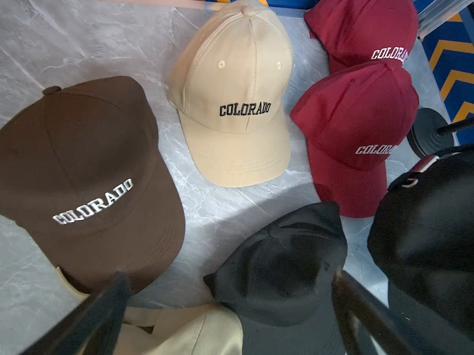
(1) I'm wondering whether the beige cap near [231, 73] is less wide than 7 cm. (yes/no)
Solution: No.
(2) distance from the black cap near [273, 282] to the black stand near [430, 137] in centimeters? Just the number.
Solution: 44
